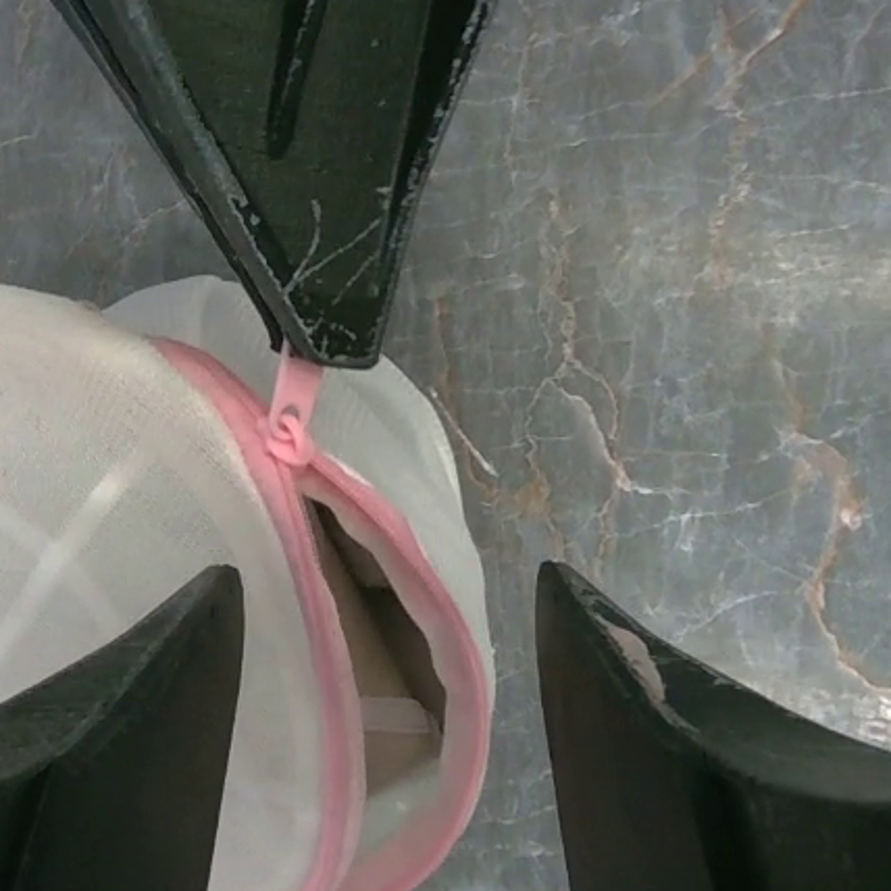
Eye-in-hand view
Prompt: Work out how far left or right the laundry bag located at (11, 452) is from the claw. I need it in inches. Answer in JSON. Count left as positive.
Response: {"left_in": 2.6}

